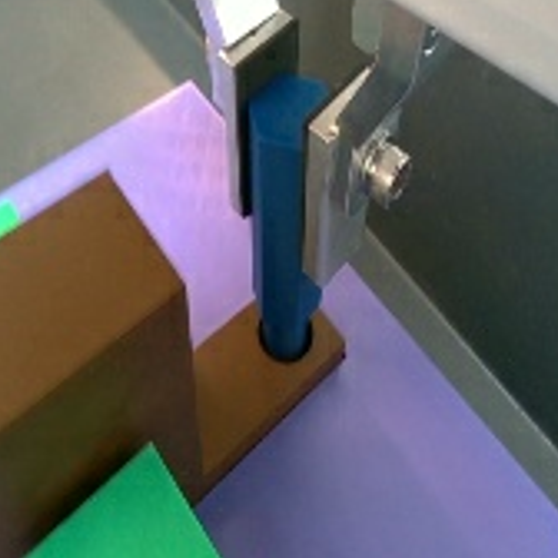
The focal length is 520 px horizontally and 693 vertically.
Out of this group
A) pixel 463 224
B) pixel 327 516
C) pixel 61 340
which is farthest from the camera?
pixel 463 224

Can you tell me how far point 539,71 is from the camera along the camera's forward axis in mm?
65

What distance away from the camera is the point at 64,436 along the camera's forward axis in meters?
0.098

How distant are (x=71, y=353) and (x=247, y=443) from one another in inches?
3.10

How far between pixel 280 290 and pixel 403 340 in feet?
0.183

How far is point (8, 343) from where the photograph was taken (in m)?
0.092

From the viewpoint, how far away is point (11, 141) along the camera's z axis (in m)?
0.306

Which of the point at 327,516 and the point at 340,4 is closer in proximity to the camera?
the point at 327,516

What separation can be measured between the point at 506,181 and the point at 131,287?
0.614ft

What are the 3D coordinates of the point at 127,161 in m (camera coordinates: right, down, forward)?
(-0.066, -0.038, 0.226)

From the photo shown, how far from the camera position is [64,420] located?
0.095 meters

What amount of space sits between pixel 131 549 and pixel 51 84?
29.2 centimetres

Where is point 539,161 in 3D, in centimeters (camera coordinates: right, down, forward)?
(10.8, -3.7, 22.0)

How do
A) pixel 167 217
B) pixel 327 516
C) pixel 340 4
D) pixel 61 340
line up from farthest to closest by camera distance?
pixel 340 4, pixel 167 217, pixel 327 516, pixel 61 340

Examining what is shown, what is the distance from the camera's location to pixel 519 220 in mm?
230

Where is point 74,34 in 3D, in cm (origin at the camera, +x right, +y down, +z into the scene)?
(-14.0, -12.5, 35.7)

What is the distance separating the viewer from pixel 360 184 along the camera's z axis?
0.404 ft

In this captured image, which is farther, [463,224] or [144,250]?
[463,224]

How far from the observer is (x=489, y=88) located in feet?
0.753

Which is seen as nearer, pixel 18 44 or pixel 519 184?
pixel 519 184

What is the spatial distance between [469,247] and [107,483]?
0.197 m

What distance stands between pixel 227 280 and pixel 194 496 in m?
0.068

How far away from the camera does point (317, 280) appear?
0.149 metres
